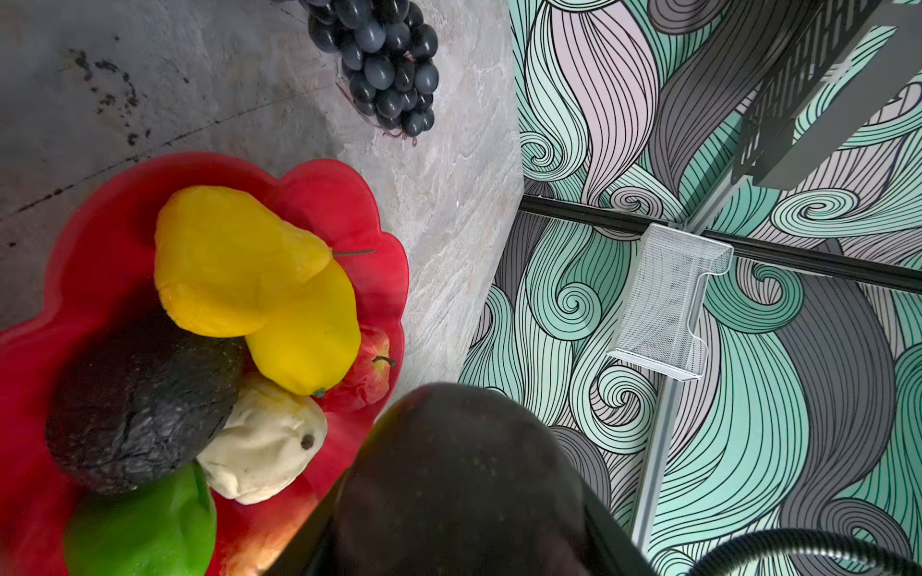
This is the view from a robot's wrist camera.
Depth-wise, along the approach, the red apple at (360, 390) lies in front of the fingers by 110 mm.
The distance from the fingertips to the dark round fruit at (424, 49) is 234 mm.
From the hand's current position, the red apple at (360, 390) is to the left.
